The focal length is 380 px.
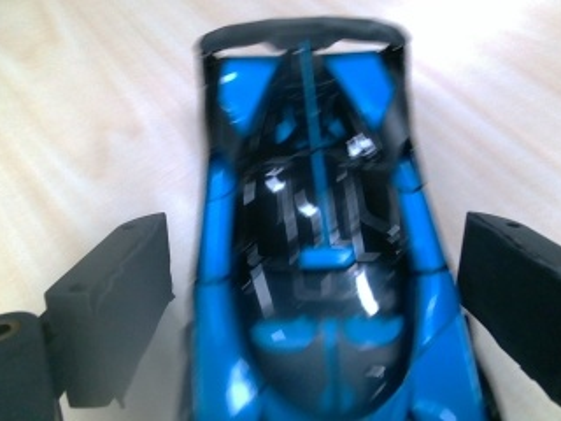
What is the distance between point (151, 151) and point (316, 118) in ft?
0.22

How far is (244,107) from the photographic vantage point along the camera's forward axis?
111 millimetres

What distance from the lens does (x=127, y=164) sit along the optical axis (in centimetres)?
13.9

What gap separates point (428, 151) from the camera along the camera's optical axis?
14.1 centimetres

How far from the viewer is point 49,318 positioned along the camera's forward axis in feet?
0.20

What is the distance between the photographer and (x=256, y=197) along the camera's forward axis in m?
0.10

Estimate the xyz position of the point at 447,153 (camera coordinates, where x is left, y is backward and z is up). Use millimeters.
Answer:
(-62, -141, 21)

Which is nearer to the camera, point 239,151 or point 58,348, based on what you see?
point 58,348

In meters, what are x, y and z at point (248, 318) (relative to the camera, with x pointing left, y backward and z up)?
(0.008, -0.089, -0.025)

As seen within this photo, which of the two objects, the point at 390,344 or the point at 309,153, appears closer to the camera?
the point at 390,344

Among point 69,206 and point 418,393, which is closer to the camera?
point 418,393

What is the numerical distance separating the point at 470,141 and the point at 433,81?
34mm

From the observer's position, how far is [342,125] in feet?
0.35

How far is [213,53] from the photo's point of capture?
0.390 feet

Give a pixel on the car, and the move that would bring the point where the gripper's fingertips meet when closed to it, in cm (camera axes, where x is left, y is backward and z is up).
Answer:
(316,255), offset (0.0, 2.1, -0.2)

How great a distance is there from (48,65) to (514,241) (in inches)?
7.42

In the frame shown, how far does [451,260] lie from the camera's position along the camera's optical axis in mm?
115

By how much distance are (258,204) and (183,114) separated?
72 millimetres
